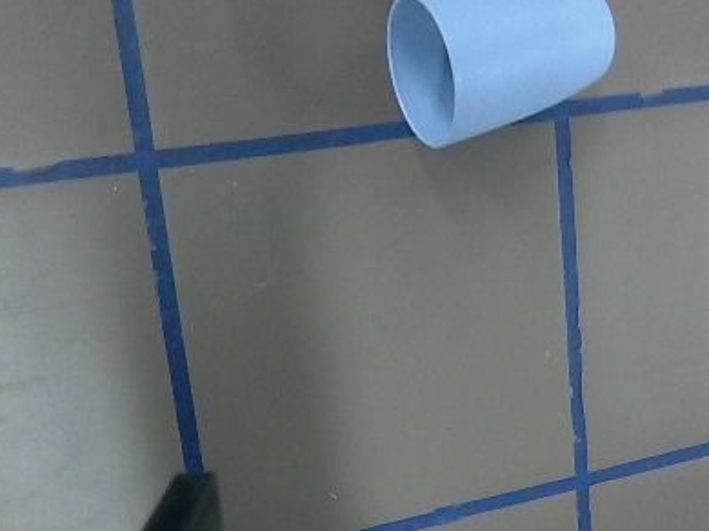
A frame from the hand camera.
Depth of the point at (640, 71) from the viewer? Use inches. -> Maybe 20.2 inches.
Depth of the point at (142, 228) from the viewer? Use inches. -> Maybe 17.9 inches.
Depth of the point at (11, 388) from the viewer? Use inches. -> Maybe 17.8 inches.
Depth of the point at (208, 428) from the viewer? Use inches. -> Maybe 18.9 inches.
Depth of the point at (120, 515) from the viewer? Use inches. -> Maybe 18.7 inches.
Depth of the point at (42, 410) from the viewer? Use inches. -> Maybe 18.0 inches.
